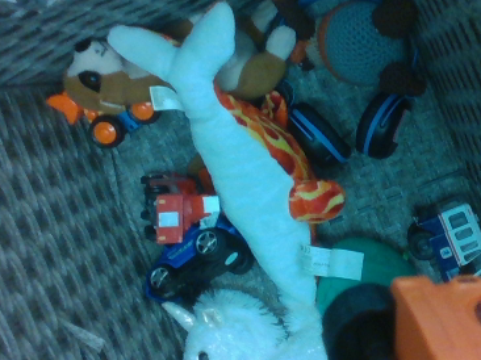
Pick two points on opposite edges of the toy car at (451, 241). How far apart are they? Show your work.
Real span ≈ 5.6 cm
Edges: (415, 257), (480, 230)
Apparent span = √((480 - 415)² + (257 - 230)²) = 70 px
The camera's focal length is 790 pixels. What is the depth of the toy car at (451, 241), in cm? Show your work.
Distance from the camera = focal length × real span / apparent span = 790 × 5.6 / 70 = 63.2 cm
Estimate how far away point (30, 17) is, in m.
0.459
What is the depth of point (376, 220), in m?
0.663
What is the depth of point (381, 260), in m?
0.632
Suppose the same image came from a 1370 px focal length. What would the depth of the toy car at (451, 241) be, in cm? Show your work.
Distance from the camera = focal length × real span / apparent span = 1370 × 5.6 / 70 = 109.6 cm
